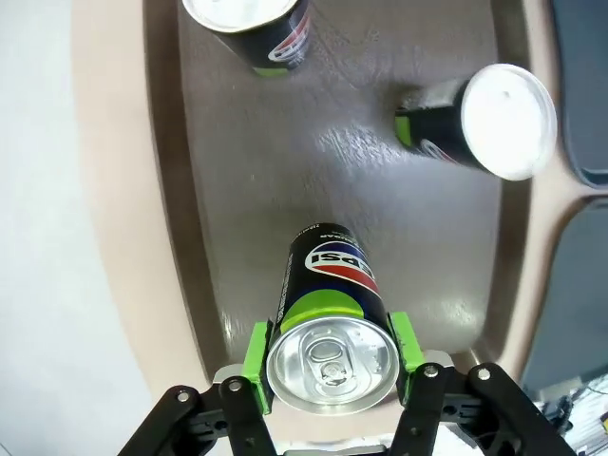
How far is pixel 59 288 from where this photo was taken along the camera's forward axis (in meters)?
0.303

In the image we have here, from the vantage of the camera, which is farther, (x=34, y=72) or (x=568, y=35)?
(x=34, y=72)

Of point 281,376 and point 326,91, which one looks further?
point 326,91

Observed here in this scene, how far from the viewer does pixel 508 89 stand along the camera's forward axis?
12.3 centimetres

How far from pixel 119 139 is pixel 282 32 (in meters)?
0.185

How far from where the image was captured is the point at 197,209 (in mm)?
265

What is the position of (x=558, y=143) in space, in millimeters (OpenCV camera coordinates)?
(227, -79, 241)

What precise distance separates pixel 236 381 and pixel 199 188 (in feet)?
0.618

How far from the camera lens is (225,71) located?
231mm

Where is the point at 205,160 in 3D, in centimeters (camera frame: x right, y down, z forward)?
(-7.5, -5.6, 25.3)

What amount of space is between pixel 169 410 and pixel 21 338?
0.432 m

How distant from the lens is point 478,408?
86 mm

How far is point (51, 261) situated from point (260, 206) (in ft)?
0.780

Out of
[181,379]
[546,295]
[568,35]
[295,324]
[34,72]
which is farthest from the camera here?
[181,379]

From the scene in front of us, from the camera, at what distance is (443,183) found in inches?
10.04

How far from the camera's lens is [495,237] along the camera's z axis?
26.9 cm

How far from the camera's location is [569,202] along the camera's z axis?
0.259m

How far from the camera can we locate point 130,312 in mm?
305

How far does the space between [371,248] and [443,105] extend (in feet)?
0.474

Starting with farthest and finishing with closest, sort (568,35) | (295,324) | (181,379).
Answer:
(181,379)
(568,35)
(295,324)

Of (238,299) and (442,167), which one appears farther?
(238,299)

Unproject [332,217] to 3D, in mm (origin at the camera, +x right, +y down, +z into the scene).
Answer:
(23, -12, 266)

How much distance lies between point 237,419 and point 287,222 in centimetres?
19.3
